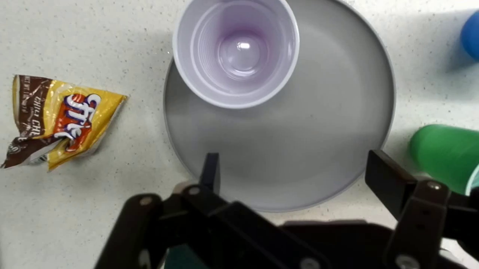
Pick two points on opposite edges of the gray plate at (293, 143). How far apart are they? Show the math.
True span ≈ 26.8 cm
Edge pixels: (185, 165), (387, 58)
Span in the image = √((387 − 185)² + (165 − 58)²) = 229 px
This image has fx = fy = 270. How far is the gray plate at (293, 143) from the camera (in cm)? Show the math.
Distance = focal length × true span / span in the image = 270 × 26.8 / 229 = 31.6 cm
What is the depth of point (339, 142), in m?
0.33
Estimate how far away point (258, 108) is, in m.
0.33
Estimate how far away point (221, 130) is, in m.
0.34
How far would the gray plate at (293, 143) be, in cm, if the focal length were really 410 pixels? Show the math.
Distance = focal length × true span / span in the image = 410 × 26.8 / 229 = 48.0 cm
